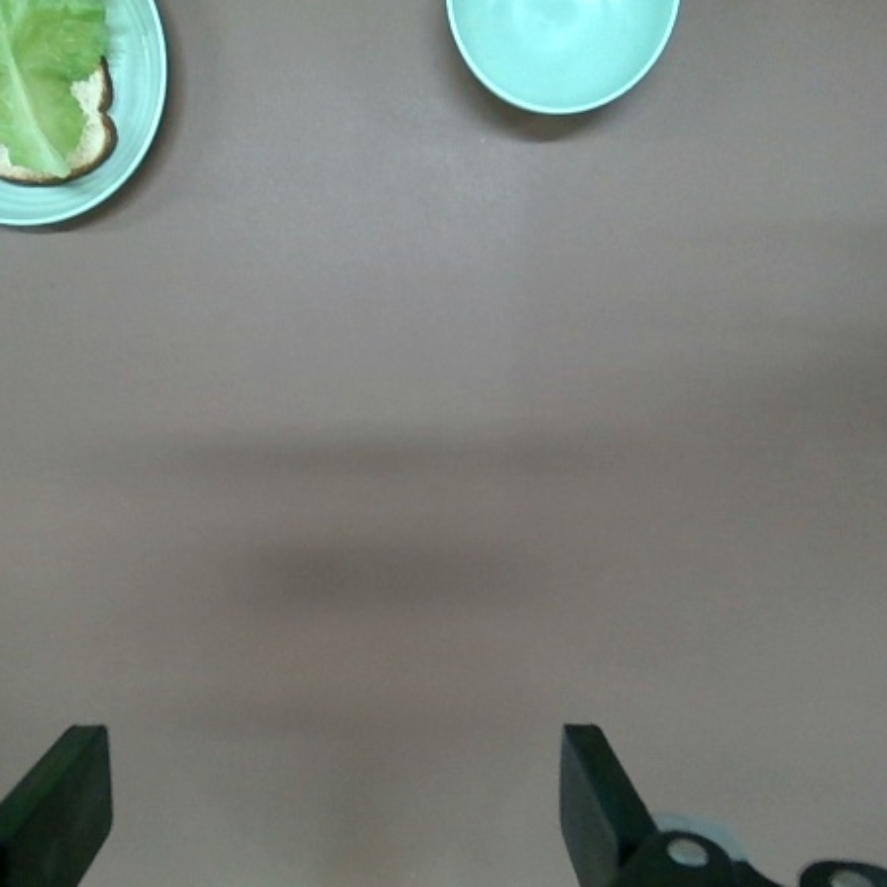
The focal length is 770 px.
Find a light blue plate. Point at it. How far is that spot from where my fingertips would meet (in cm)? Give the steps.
Where the fingertips would meet: pixel (337, 742), depth ~ 16.4 cm
Light blue plate: pixel (558, 40), depth ~ 48.0 cm
Forward = object depth - fingertip depth = 48.0 - 16.4 = 31.6 cm
Right of the fingertips ~ 11.9 cm
Down from the fingertips ~ -32.3 cm
Distance = sqrt(forward**2 + right**2 + down**2) = sqrt(31.6**2 + 11.9**2 + (-32.3)**2) = 46.7 cm
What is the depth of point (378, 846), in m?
0.618
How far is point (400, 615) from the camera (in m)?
0.572
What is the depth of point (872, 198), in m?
0.506
